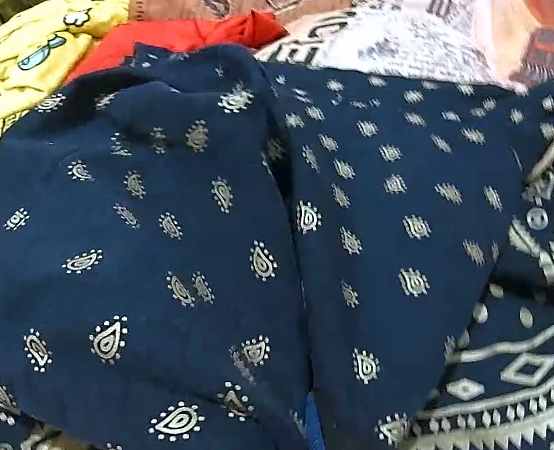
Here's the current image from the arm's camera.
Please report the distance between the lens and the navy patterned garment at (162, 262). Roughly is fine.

11 centimeters

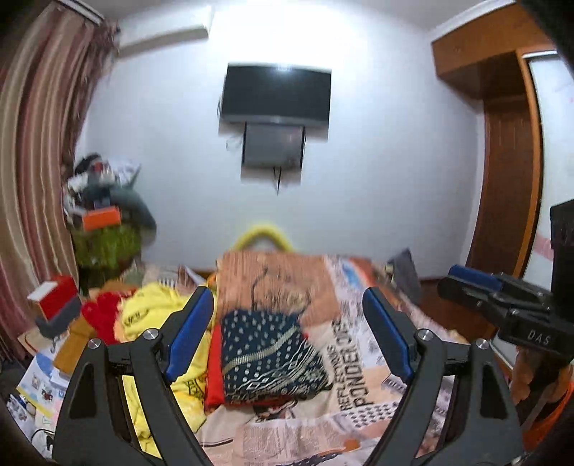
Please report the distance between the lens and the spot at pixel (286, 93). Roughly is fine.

125 centimeters

